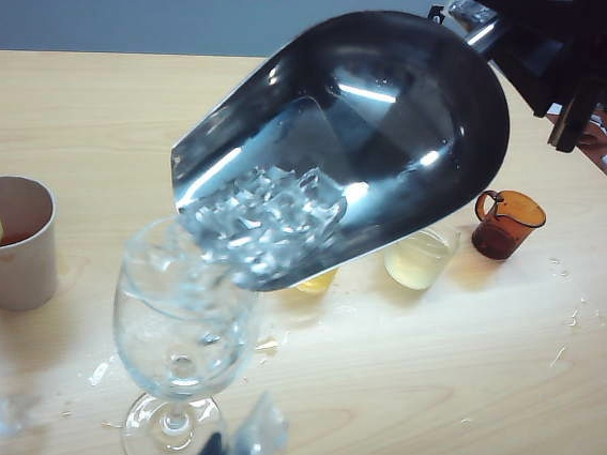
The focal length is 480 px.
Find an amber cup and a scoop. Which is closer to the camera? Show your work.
Amber cup: pixel (513, 216), depth ≈ 54.1 cm
Scoop: pixel (377, 99), depth ≈ 25.9 cm
Comparison: 25.9 < 54.1
Answer: scoop
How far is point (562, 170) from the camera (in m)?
0.73
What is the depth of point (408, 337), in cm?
47.5
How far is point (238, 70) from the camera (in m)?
0.73
